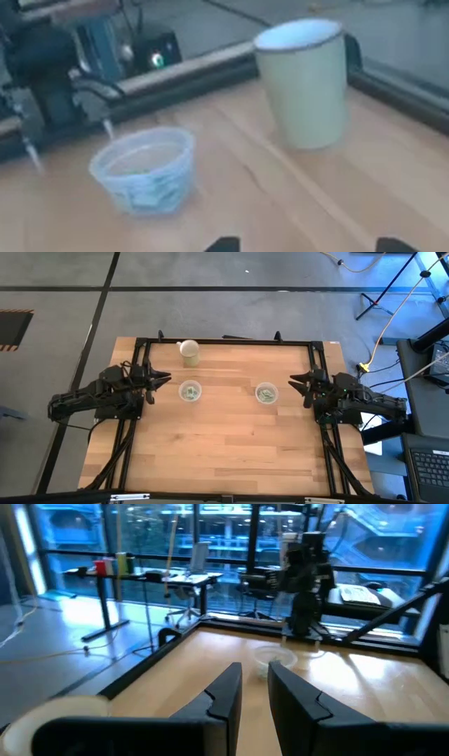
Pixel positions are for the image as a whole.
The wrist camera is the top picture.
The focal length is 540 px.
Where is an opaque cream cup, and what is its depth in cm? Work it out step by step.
Position in the image: (304, 83)
Edge pixels: (292, 20), (333, 143)
Size in pixels = sqrt((333 - 292)^2 + (143 - 20)^2) = 130 px
Real size ≈ 13.7 cm
Depth = focal length * real size / size in pixels = 540 * 13.7 / 130 = 56.9 cm
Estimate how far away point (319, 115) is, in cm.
54.9
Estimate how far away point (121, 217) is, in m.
0.537
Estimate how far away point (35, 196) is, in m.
0.618
